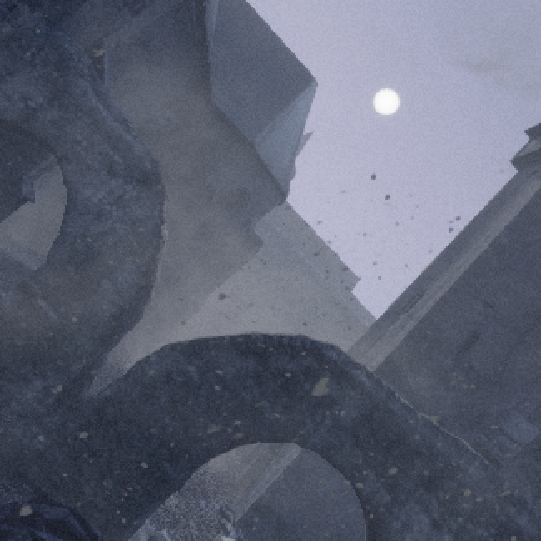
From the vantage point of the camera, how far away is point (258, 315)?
34.3m

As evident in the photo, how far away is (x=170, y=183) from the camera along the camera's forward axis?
63.4 feet

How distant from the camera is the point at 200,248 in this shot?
2040 centimetres

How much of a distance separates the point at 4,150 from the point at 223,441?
6.52 meters

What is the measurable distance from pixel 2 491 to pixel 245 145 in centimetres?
1438

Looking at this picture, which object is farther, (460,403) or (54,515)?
(460,403)

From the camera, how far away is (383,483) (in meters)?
7.15

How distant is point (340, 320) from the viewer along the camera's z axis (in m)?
38.9

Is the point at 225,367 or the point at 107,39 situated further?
the point at 107,39

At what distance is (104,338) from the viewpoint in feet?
27.5

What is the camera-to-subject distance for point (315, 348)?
24.0ft

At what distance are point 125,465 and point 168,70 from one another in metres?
10.8

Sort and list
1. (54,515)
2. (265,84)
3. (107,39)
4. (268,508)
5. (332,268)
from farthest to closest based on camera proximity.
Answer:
1. (332,268)
2. (265,84)
3. (268,508)
4. (107,39)
5. (54,515)

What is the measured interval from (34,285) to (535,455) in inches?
400

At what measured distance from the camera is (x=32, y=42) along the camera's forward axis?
343 inches

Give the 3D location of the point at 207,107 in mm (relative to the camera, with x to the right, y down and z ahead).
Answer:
(-2191, -5968, 19215)

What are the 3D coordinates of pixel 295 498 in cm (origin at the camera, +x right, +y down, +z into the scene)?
(71, 513, 1316)

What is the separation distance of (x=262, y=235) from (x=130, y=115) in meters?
23.6

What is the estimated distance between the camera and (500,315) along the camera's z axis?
13.8 meters

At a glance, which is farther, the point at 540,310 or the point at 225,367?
the point at 540,310

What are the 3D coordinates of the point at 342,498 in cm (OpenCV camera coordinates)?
(180, 526, 1326)

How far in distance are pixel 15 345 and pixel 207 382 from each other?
2.93m

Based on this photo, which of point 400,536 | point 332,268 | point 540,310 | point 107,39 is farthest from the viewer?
point 332,268
